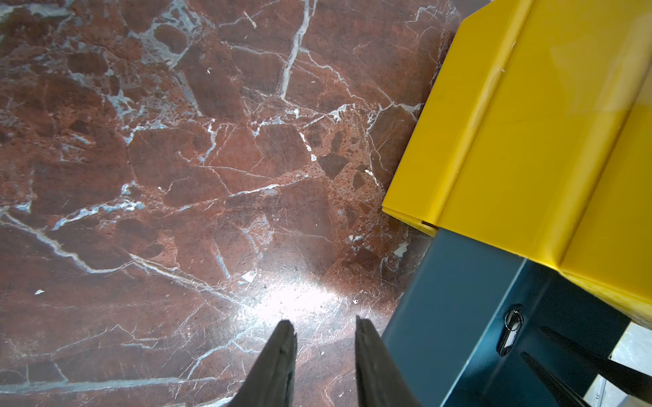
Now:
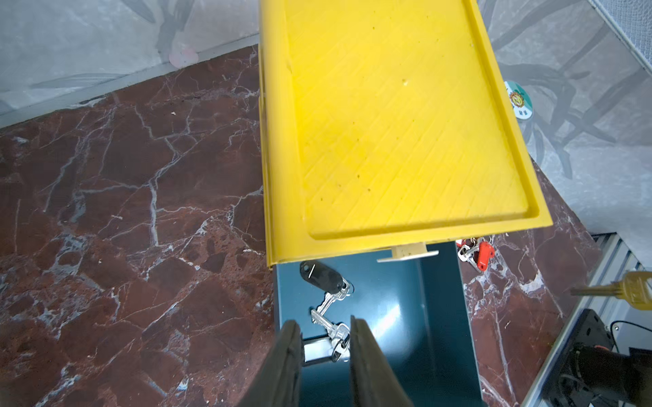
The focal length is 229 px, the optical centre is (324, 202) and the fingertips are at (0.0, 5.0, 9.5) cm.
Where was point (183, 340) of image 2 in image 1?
[267, 231]
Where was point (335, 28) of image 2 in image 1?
out of view
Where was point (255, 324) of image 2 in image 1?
[338, 255]
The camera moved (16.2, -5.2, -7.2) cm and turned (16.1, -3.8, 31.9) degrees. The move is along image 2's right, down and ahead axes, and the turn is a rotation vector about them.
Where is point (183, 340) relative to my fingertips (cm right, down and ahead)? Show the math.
Same point in image 1: (267, 231)
Lens distortion: small
Corrected for the turn = (267, 231) rotated by (-16.1, 3.8, -31.9) degrees = (322, 321)
Parallax in x = 322 - 183 = 139 px
Pixels from centre = 322 - 324 = -2 px
Depth = (focal length × move right - pixels from centre × move ahead) / parallax = (229 × 16.2 - (-2) × (-7.2)) / 139 = (3709.8 - 14.4) / 139 = 3695.4 / 139 = 26.6 cm
Right of the camera ≈ -16.4 cm
Down from the camera ≈ 15.1 cm
From the fingertips = (right, down, depth) - fingertips = (-16.4, 15.1, 26.6) - (0.0, 5.0, 9.5) = (-16.4, 10.1, 17.1) cm
Between the fingers? no
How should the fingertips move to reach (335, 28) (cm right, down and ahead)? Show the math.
Same point in image 1: out of view, so can't triangulate
Depth by eye ≈ 15.0 cm
Right of the camera ≈ 0.7 cm
Down from the camera ≈ -10.7 cm
From the fingertips = (right, down, depth) - fingertips = (0.7, -10.7, 15.0) - (0.0, 5.0, 9.5) = (0.7, -15.7, 5.5) cm
Between the fingers? no
